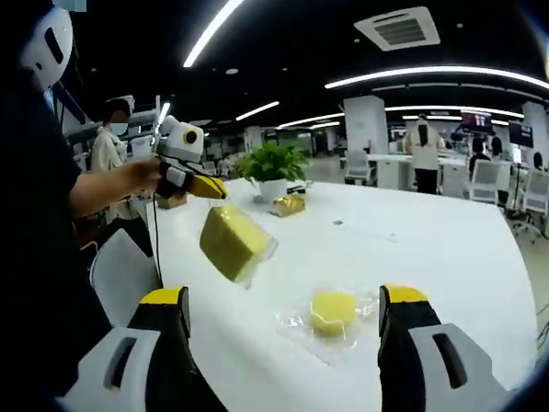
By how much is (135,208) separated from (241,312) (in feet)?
3.858

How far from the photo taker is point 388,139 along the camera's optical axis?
15.893 ft

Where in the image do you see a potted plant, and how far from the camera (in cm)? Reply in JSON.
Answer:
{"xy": [272, 173], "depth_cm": 94.5}

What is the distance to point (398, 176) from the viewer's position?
2650 millimetres

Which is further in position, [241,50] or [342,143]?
[342,143]

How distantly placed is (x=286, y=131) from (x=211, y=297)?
5572 millimetres

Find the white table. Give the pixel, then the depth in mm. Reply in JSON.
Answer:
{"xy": [428, 253], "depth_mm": 380}

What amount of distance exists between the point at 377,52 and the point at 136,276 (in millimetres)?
4134

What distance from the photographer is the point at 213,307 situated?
1.156 ft

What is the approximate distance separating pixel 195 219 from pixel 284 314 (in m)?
0.785

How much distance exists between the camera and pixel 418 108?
13.392 ft

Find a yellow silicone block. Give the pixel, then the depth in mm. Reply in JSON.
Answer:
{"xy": [232, 241], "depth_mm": 225}

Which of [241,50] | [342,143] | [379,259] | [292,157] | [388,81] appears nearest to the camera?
[379,259]

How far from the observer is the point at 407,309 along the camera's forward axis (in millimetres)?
66

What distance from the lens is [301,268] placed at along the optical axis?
0.457 metres

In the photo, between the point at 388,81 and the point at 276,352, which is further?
the point at 388,81

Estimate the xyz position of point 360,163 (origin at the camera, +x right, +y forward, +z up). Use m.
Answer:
(1.514, 3.168, 0.763)

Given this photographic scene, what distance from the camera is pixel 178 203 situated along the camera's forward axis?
133.3 cm

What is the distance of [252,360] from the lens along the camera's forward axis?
0.227m

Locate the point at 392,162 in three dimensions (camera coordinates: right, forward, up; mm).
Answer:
(1888, 2668, 706)
